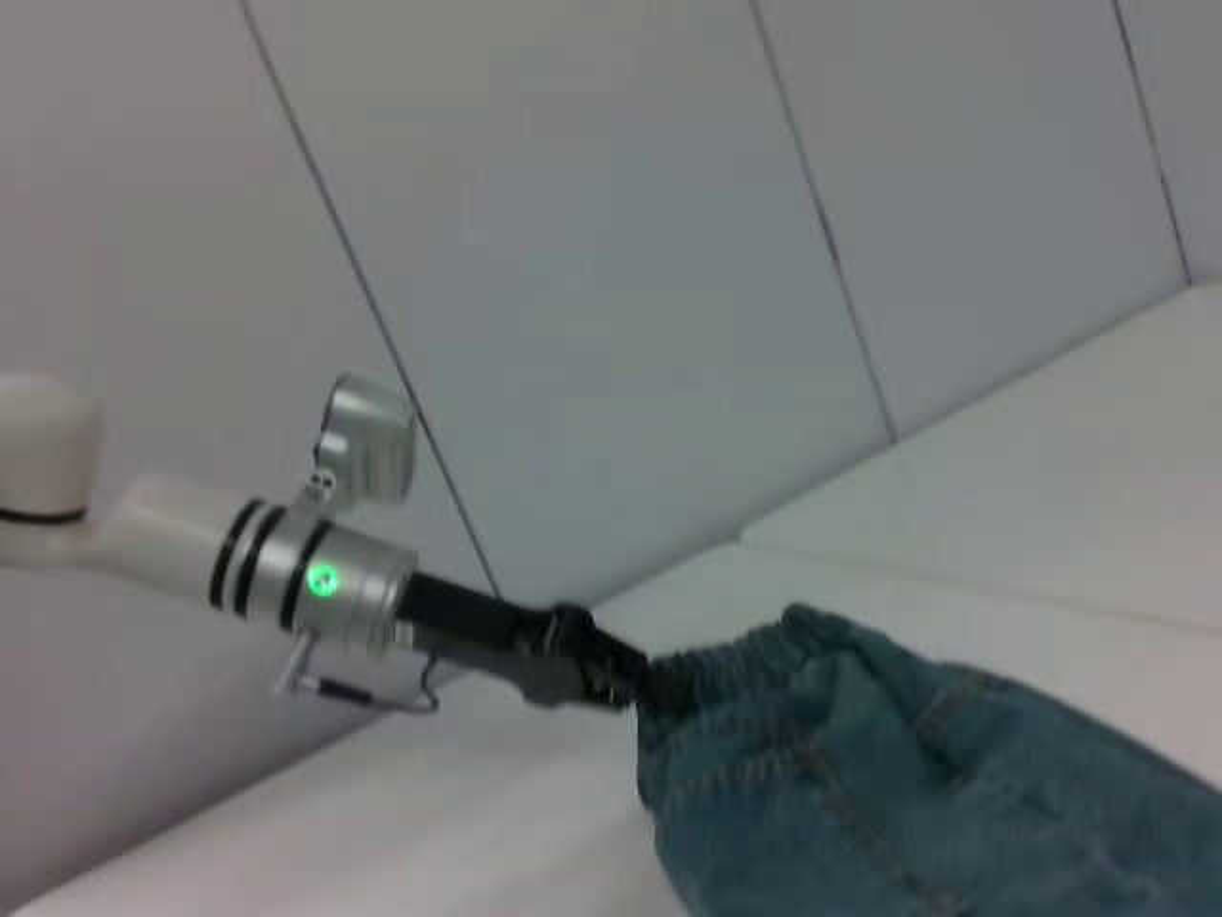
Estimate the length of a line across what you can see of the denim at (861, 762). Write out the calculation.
Physical size ≈ 23.0 cm
Endpoints: (640, 762), (1165, 762)
Size in the image = 1165 − 640 = 525 px
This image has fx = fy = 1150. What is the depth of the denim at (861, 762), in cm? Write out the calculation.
Depth = focal length × physical size / size in the image = 1150 × 23.0 / 525 = 50.4 cm
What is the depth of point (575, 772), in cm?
64.7
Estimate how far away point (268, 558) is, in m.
0.522
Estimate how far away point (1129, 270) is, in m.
1.075
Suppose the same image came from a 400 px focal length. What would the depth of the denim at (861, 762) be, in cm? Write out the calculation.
Depth = focal length × physical size / size in the image = 400 × 23.0 / 525 = 17.5 cm
